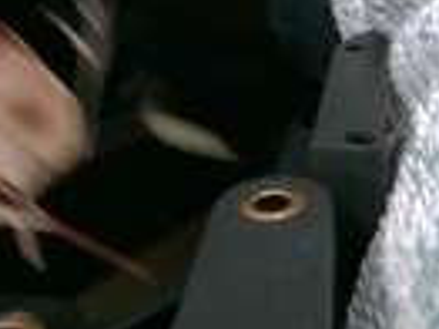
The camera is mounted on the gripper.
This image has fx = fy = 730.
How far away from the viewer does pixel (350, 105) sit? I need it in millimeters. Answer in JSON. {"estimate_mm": 84}
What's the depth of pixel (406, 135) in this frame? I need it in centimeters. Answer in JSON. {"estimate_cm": 8.0}
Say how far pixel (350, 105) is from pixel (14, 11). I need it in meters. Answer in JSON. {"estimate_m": 0.077}
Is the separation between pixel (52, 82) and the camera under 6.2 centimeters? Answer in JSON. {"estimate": false}
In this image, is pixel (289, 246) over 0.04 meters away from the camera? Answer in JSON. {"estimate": true}
